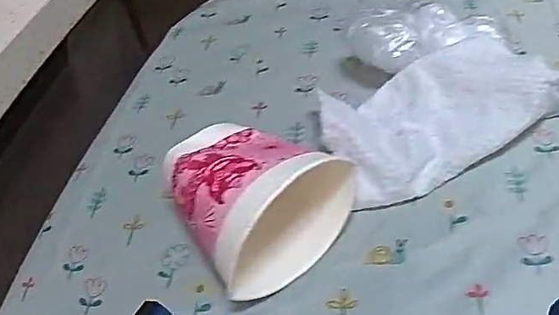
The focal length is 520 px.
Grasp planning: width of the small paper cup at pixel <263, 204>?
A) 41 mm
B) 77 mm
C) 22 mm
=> B
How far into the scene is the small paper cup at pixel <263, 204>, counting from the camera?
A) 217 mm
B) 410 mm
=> A
